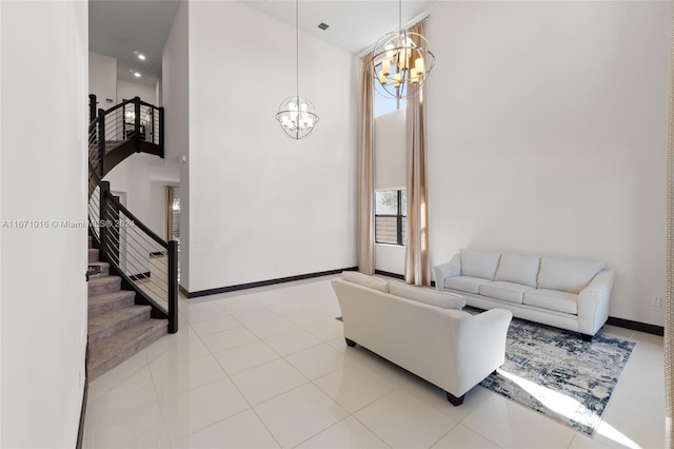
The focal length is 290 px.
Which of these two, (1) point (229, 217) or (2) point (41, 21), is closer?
(2) point (41, 21)

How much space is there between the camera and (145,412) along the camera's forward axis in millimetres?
2229

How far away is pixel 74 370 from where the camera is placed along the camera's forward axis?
172 centimetres

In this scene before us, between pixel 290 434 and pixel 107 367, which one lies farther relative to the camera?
pixel 107 367

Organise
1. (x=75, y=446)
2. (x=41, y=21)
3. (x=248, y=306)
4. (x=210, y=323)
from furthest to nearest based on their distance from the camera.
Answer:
(x=248, y=306) > (x=210, y=323) > (x=75, y=446) > (x=41, y=21)

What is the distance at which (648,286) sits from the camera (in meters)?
3.76

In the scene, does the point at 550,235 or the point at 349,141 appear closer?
the point at 550,235

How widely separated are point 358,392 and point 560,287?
337cm

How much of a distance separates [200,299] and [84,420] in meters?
3.12

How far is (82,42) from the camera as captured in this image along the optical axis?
2.31 m

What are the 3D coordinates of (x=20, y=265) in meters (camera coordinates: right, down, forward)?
(-0.84, 0.11, 0.77)

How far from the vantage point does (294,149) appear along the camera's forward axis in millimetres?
6512

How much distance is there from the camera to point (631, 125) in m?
3.87

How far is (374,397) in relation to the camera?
242cm

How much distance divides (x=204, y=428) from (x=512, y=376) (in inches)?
105

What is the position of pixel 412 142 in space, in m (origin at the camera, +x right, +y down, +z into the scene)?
(1.65, -1.79, 6.33)

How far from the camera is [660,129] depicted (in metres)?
3.66

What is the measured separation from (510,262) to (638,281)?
147 cm

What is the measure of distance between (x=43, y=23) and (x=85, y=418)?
255 centimetres

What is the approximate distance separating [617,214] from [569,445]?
346 cm

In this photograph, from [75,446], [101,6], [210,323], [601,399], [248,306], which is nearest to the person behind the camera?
[75,446]

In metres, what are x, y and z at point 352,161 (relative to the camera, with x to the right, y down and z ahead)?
(0.40, -1.66, 7.67)

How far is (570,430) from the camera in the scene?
205 cm
